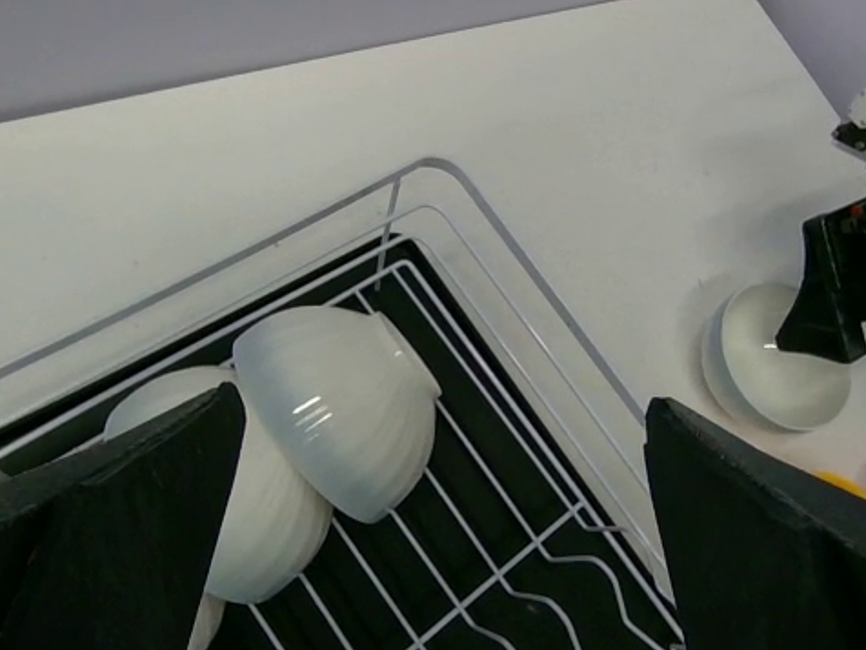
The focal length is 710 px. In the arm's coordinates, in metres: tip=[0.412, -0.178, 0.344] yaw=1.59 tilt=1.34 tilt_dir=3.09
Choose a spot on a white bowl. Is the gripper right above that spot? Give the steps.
White bowl: pixel (333, 379)
Where the gripper would land: (321, 551)
Offset right in the picture ≈ -0.008 m
Offset up in the picture ≈ 0.068 m
Picture right, in the arm's axes = (cos(yaw), sin(yaw)) = (cos(1.59), sin(1.59)) = (-0.019, 1.000)
Picture up, in the arm's axes = (-sin(yaw), cos(yaw)) = (-1.000, -0.019)
Move = offset right × picture right + offset up × picture up = -0.008 × (-0.019, 1.000) + 0.068 × (-1.000, -0.019) = (-0.068, -0.009) m
New position = tip + move = (0.412, -0.178) + (-0.068, -0.009) = (0.344, -0.187) m
Distance to move = √((-0.068)² + (-0.009)²) = 0.069 m
Lined up (within 0.02 m)? 0.069 ≥ 0.02, so no
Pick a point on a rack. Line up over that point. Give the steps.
Rack: pixel (495, 619)
Where the gripper would land: (321, 551)
Offset right in the picture ≈ 0.106 m
Offset up in the picture ≈ -0.025 m
Picture right, in the arm's axes = (cos(yaw), sin(yaw)) = (cos(1.59), sin(1.59)) = (-0.019, 1.000)
Picture up, in the arm's axes = (-sin(yaw), cos(yaw)) = (-1.000, -0.019)
Move = offset right × picture right + offset up × picture up = 0.106 × (-0.019, 1.000) + (-0.025) × (-1.000, -0.019) = (0.023, 0.106) m
New position = tip + move = (0.412, -0.178) + (0.023, 0.106) = (0.435, -0.072) m
Distance to move = √(0.023² + 0.106²) = 0.108 m
Lined up before the move (within 0.02 m)? 0.108 ≥ 0.02, so no
